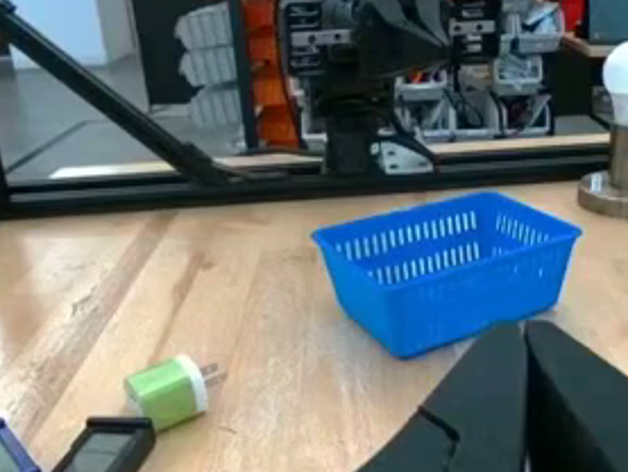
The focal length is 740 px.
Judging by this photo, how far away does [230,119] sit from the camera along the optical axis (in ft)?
9.10

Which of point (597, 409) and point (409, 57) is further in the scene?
point (409, 57)

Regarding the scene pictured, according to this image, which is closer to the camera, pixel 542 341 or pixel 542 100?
pixel 542 341

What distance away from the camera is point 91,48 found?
472.5cm

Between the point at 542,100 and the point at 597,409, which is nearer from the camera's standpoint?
the point at 597,409

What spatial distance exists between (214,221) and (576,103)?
2559 mm

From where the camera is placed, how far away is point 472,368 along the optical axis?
0.08 meters

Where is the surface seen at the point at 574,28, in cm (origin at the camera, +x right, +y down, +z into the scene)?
(80.5, -64.2, 214.6)

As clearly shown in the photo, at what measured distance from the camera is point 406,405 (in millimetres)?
407

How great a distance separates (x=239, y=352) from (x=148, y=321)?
8.9cm

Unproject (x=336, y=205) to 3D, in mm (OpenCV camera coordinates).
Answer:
(26, -30, 729)

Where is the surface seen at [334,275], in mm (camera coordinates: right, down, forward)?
(16, 27, 504)

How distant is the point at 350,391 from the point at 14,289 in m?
0.32

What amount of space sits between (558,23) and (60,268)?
1879 millimetres

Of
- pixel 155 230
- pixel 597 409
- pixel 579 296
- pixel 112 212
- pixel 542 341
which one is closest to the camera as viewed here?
pixel 597 409

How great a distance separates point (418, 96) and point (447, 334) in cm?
184.8

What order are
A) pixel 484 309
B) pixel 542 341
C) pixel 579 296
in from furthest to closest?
pixel 579 296 → pixel 484 309 → pixel 542 341

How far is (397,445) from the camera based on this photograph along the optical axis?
0.220 feet

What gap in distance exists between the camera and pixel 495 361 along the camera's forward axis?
8.5 centimetres

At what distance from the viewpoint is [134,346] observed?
1.668 feet

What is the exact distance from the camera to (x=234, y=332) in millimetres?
512

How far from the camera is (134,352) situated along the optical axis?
0.50 metres

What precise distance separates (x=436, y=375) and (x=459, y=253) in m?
0.15
